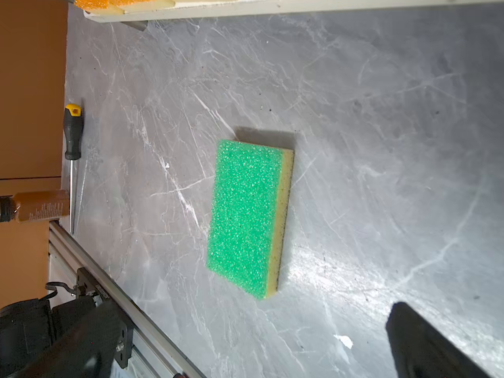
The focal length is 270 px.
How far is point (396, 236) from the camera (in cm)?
16.9
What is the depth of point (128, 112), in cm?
39.0
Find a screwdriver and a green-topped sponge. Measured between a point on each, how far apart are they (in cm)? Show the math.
Screwdriver: at (73, 110), depth: about 48.3 cm
Green-topped sponge: at (253, 168), depth: about 21.7 cm
Gap in the image plane: about 34.1 cm
Depth gap = 48.3 - 21.7 = 26.6 cm
Total distance = sqrt(gap in the image plane^2 + depth gap^2) = sqrt(34.1^2 + 26.6^2) = 43.2 cm
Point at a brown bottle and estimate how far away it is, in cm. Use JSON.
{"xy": [39, 205], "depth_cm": 50.7}
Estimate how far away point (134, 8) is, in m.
0.23
